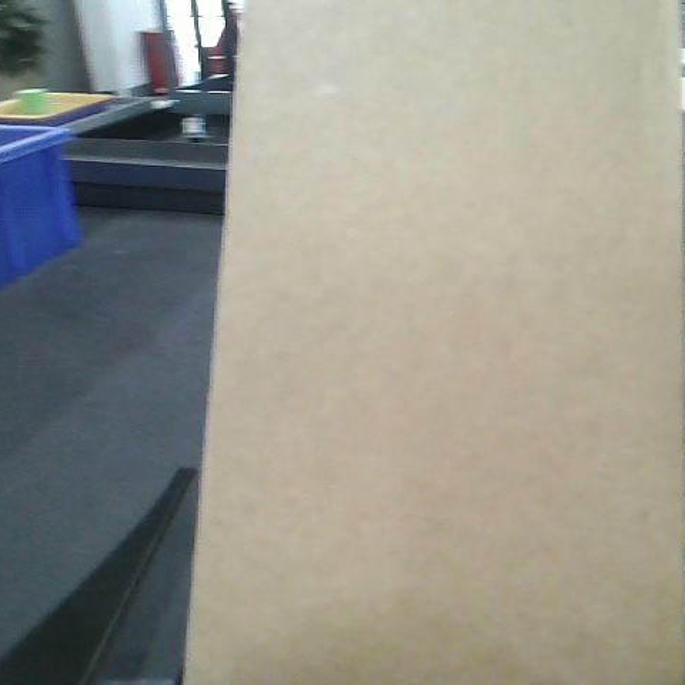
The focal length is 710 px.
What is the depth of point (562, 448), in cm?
8.5
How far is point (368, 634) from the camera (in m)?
0.08
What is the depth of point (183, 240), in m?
1.10
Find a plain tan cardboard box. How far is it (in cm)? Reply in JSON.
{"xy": [445, 464], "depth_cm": 8.6}
